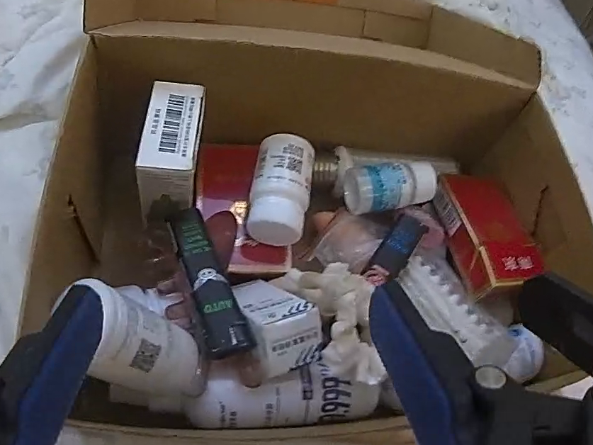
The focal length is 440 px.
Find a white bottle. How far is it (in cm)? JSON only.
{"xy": [283, 177], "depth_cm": 22.4}
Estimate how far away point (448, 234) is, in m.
0.234
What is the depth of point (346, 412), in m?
0.176
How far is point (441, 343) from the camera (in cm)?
8.2
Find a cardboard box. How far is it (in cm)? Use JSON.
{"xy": [322, 62], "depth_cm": 22.3}
